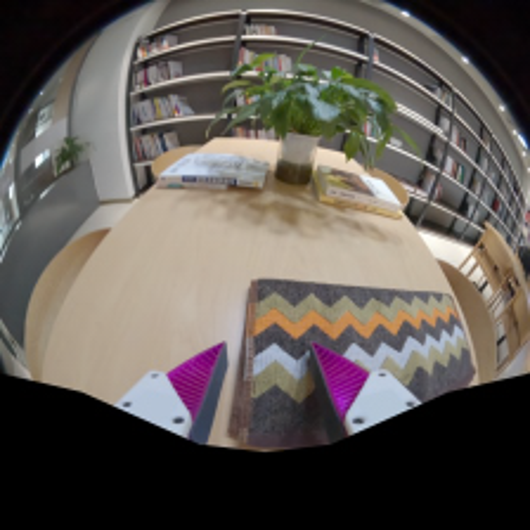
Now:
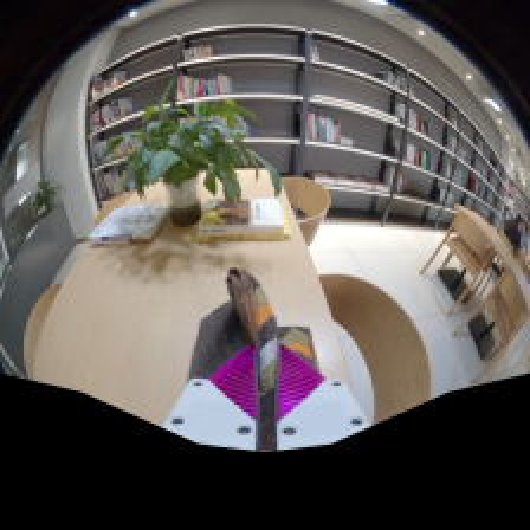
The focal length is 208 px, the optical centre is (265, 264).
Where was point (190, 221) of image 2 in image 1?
[300, 180]
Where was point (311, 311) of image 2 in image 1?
[441, 284]
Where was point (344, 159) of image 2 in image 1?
[391, 159]
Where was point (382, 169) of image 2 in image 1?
[422, 174]
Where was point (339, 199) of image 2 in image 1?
hidden
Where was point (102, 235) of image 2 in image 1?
[185, 174]
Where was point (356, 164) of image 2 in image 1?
[399, 165]
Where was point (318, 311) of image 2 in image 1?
[445, 285]
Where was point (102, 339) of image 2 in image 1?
[226, 307]
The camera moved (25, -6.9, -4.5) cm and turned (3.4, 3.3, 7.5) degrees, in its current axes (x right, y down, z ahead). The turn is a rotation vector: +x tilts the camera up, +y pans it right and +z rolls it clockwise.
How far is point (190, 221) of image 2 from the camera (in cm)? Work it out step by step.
In image 1: (300, 180)
Lens distortion: too large to triangulate
Estimated depth ≈ 54.4 cm
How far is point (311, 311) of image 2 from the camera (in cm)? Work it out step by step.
In image 1: (441, 284)
Lens distortion: too large to triangulate
Estimated depth ≈ 35.3 cm
